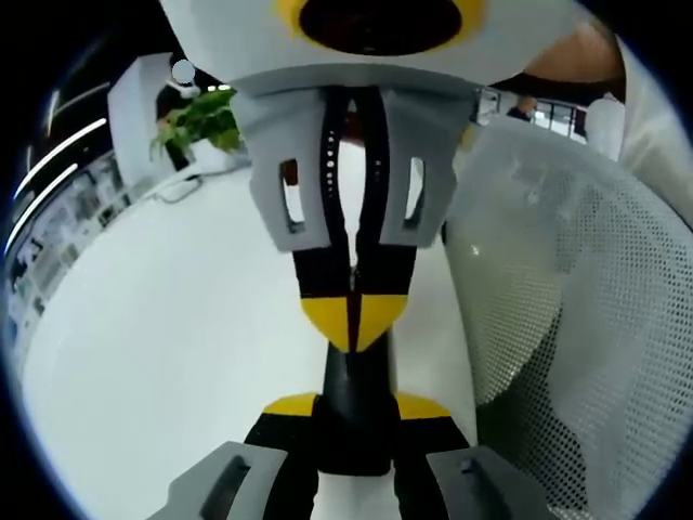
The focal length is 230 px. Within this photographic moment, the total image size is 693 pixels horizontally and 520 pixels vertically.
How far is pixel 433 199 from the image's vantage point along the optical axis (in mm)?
90

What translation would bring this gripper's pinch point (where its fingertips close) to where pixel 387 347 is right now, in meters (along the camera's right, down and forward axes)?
(0.024, 0.001, 0.027)

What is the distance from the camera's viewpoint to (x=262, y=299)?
200mm

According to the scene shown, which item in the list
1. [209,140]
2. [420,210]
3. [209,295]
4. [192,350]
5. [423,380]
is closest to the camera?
[420,210]

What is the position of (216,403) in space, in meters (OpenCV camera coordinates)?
(-0.106, 0.099, 0.129)

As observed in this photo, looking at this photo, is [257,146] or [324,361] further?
[324,361]

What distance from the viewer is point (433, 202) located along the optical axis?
0.090 m

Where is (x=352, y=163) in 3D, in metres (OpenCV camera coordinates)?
(-0.008, -0.236, 0.454)

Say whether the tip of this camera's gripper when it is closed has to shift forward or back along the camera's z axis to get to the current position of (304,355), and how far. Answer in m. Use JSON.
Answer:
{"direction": "forward", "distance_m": 0.035}

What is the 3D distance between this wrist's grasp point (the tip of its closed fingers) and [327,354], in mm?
35

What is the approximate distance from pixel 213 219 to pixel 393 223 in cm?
35.0

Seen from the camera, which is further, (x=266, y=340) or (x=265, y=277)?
(x=265, y=277)

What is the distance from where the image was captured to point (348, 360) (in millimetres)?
140

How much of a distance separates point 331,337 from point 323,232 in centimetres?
6.8

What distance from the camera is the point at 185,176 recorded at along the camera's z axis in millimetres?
650

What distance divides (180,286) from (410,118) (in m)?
0.284

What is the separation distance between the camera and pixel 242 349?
0.535 ft

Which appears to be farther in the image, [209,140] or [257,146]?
[209,140]

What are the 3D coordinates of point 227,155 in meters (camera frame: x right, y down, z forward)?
(-0.370, -0.338, 0.522)

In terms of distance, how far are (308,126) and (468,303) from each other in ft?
0.649

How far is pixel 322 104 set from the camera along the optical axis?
6.3 cm

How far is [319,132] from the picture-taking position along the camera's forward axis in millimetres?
69

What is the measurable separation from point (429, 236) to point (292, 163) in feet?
0.220

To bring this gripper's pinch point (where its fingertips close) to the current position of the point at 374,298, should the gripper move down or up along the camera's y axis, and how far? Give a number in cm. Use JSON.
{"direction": "up", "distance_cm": 3.7}

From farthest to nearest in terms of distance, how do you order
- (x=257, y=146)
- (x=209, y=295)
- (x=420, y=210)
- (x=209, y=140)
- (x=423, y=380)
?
(x=209, y=140)
(x=209, y=295)
(x=423, y=380)
(x=420, y=210)
(x=257, y=146)

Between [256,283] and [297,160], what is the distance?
0.550 feet

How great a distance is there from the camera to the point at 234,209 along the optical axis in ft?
1.113
